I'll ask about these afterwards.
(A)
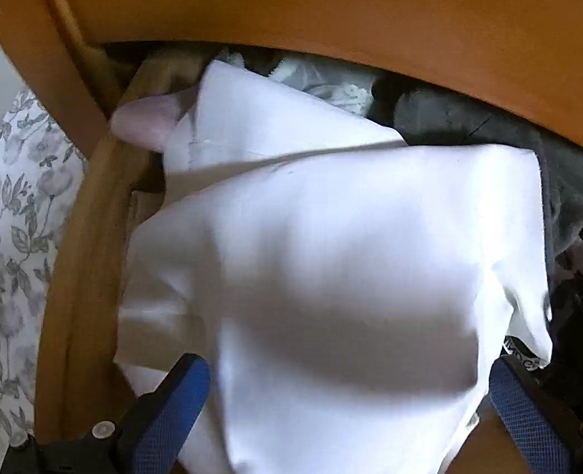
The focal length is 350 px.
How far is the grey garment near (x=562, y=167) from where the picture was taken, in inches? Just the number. 5.0
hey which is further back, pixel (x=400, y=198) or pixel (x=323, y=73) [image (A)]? pixel (x=323, y=73)
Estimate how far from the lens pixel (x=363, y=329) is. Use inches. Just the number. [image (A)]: 3.8
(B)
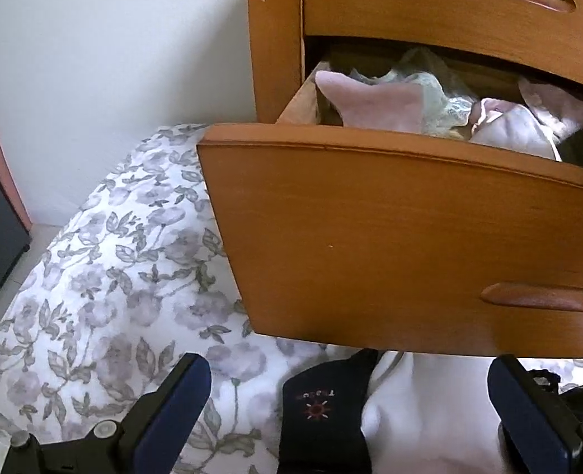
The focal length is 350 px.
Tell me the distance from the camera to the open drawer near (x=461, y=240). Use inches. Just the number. 5.4
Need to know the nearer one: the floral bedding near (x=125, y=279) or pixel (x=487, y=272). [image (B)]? pixel (x=487, y=272)
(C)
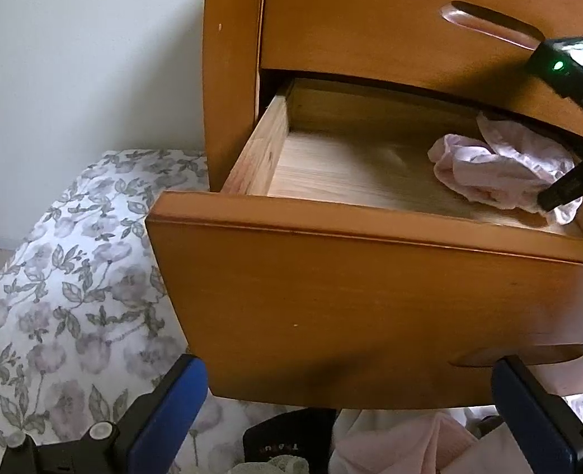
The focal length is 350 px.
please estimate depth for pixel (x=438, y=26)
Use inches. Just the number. 8.5
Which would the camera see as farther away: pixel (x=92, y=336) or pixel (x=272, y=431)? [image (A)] pixel (x=92, y=336)
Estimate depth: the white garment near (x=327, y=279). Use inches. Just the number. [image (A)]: 4.0
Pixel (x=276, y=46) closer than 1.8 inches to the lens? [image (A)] no
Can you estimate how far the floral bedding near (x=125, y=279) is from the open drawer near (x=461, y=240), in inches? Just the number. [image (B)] 17.4
